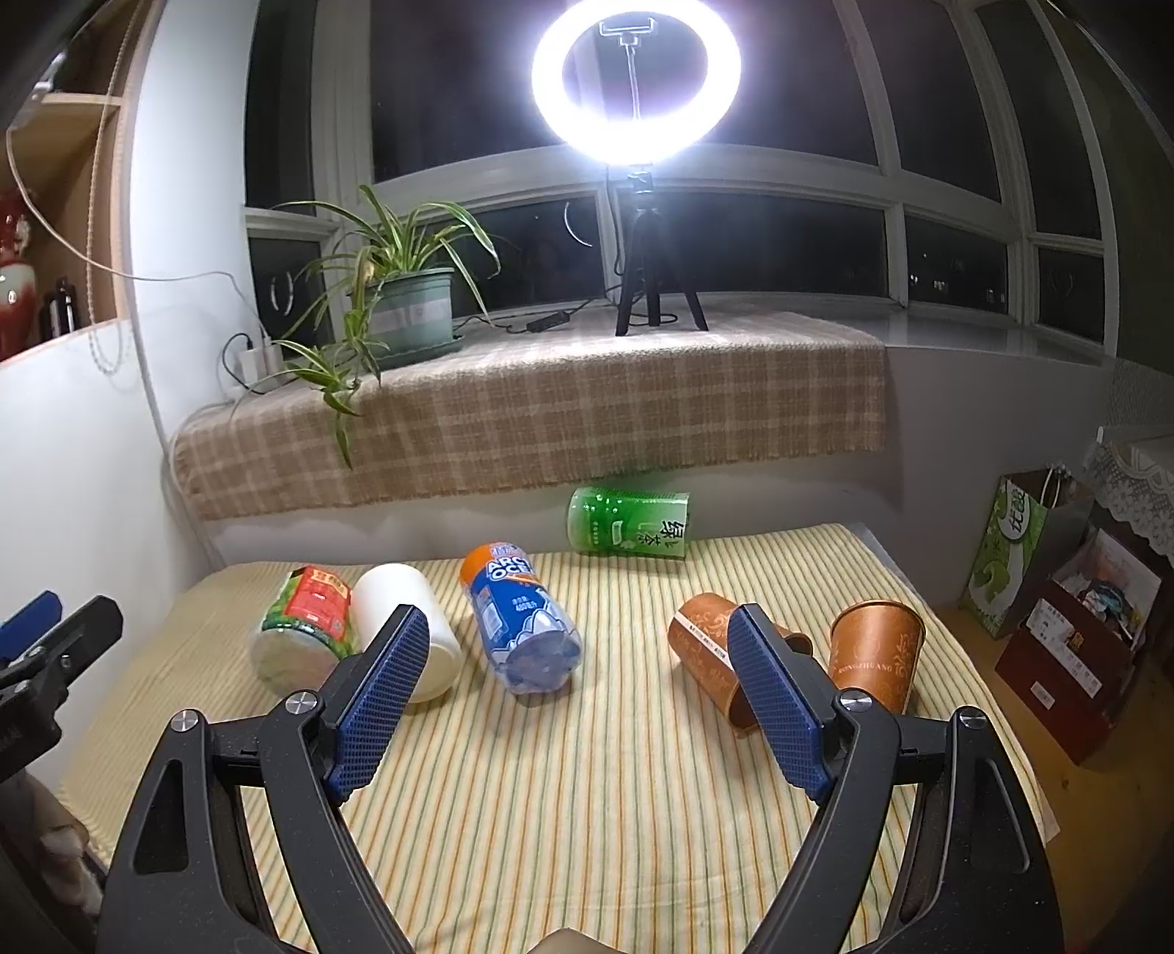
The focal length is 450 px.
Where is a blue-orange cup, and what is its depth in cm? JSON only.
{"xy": [517, 624], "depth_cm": 28.4}
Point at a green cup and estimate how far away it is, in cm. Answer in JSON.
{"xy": [630, 522], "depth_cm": 42.2}
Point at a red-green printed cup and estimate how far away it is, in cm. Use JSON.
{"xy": [305, 628], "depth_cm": 26.8}
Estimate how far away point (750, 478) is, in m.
0.473
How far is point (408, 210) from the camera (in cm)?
97.1
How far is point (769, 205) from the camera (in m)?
1.002
